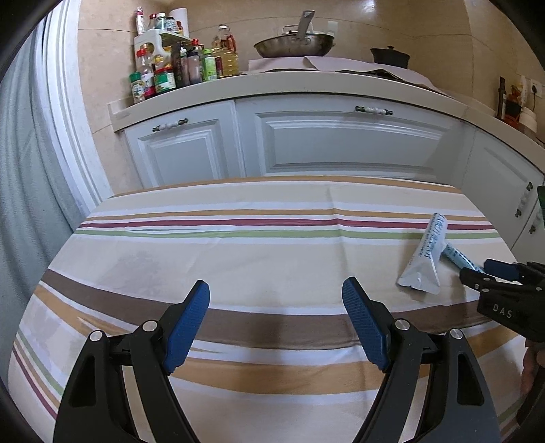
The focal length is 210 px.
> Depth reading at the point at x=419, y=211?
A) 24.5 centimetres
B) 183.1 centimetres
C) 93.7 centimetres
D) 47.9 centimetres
A) 24.5 centimetres
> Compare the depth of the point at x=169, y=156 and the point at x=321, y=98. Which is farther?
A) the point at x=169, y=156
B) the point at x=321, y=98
A) the point at x=169, y=156
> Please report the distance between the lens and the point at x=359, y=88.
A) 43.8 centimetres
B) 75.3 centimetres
A) 43.8 centimetres
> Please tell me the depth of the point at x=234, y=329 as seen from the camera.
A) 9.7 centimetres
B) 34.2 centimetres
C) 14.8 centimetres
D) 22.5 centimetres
C) 14.8 centimetres
